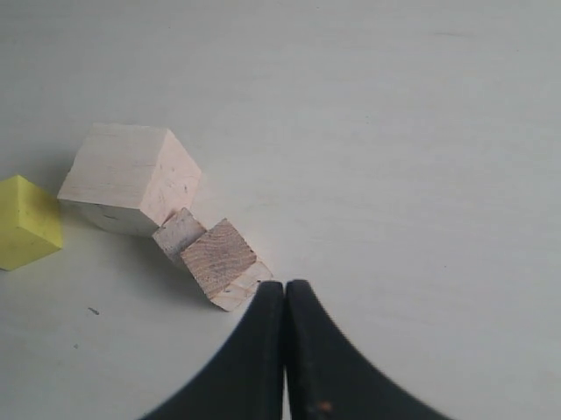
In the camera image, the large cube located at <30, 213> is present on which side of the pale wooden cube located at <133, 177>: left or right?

Left

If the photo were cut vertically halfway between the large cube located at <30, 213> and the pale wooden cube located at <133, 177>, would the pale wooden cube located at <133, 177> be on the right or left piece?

Right

